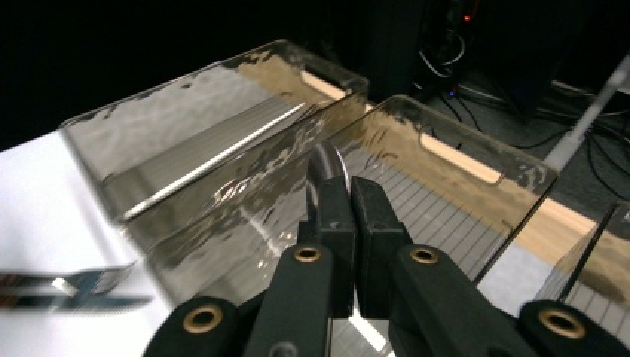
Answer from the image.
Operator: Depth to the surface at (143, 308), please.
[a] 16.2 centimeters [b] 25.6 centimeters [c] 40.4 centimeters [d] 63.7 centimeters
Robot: b
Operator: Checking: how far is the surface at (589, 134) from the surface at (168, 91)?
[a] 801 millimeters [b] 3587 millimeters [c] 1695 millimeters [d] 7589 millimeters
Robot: c
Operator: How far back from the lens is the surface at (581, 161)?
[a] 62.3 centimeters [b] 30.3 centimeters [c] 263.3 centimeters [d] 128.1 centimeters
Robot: d
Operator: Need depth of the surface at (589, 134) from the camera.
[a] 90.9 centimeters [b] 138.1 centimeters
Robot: b
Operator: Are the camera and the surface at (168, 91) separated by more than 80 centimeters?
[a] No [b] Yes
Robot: a
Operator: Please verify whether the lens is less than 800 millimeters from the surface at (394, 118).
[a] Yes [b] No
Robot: a
